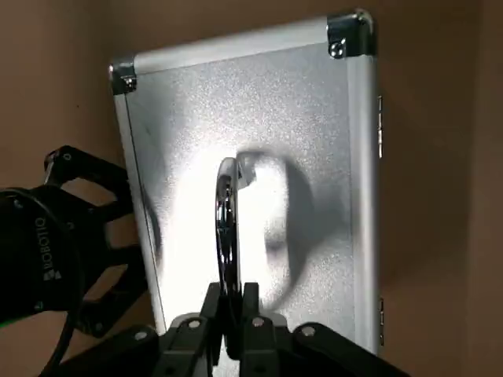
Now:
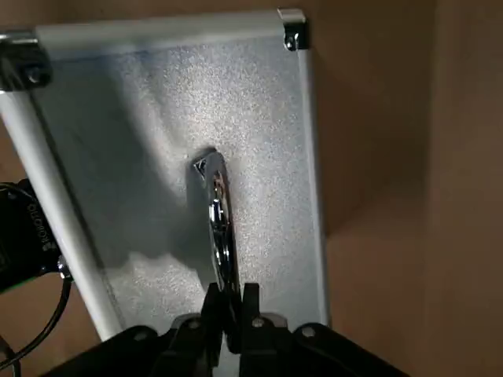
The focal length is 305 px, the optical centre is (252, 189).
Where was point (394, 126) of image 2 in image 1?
[461, 168]
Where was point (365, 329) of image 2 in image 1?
out of view
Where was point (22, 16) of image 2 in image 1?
[59, 30]
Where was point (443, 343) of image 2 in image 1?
out of view
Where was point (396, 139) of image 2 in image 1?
[463, 182]
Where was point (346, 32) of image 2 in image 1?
[412, 64]
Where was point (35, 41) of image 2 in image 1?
moved
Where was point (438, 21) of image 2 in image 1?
out of view
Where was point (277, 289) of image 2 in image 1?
hidden
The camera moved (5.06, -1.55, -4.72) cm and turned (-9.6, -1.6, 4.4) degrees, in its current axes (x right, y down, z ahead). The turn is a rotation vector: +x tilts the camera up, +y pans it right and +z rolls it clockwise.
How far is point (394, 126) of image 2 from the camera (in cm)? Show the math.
Same point in image 1: (461, 168)
Lens distortion: small
With the camera's turn undone = (461, 168) rotated by (9.6, 1.6, -4.4) degrees = (476, 97)
Disparity in x = 476 - 394 = 82 px
Pixels from centre = 476 - 252 = 224 px
Depth = (focal length * move right - pixels from centre * move ahead) / disparity = (305 * 5.06 - 224 * (-4.72)) / 82 = (1543.3 - (-1057.28)) / 82 = 2600.58 / 82 = 31.7 cm
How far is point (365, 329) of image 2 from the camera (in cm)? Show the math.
Same point in image 1: out of view, so can't triangulate
Depth ~ 43.1 cm
